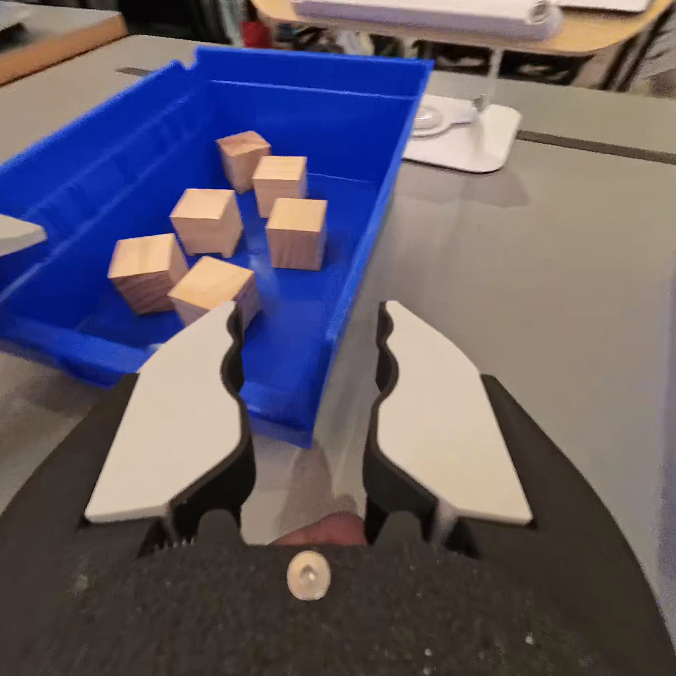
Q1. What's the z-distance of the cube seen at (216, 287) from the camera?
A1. 0.215m

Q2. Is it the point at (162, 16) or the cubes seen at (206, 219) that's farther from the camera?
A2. the point at (162, 16)

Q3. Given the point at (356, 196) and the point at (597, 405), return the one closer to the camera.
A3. the point at (597, 405)

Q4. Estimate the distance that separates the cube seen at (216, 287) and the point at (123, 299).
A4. 0.098m

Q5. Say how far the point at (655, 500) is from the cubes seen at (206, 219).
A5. 0.315m

